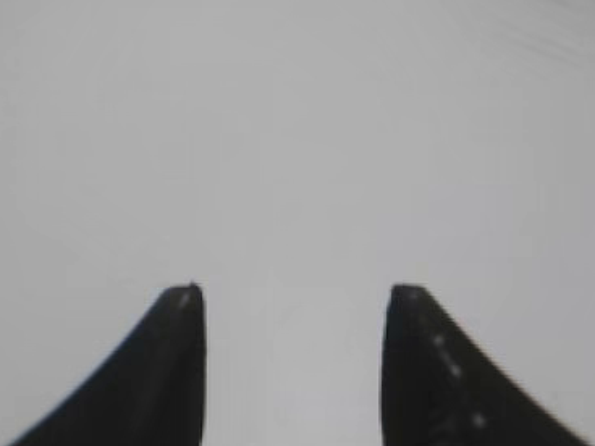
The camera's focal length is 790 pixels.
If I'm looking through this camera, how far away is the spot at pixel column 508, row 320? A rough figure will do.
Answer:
34 centimeters
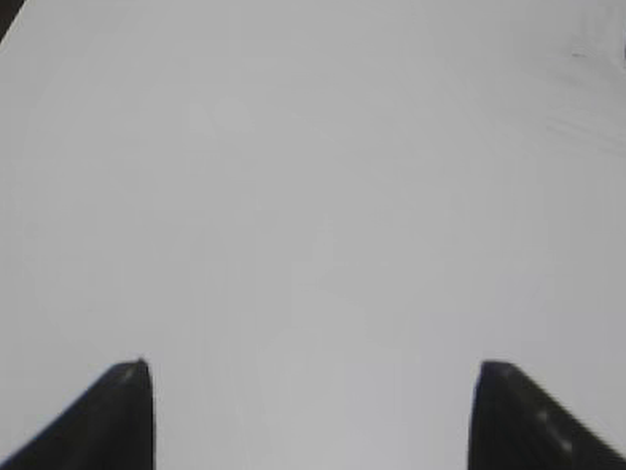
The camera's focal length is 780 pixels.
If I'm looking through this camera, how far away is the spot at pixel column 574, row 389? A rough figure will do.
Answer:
34 centimeters
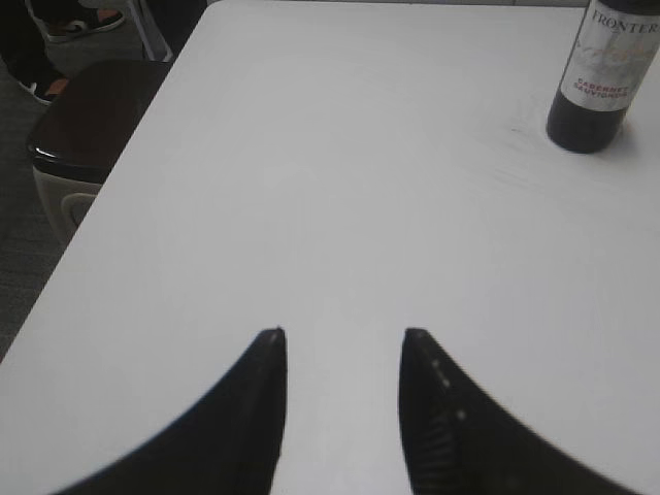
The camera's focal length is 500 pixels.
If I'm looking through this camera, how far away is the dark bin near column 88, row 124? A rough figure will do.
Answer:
84 centimeters
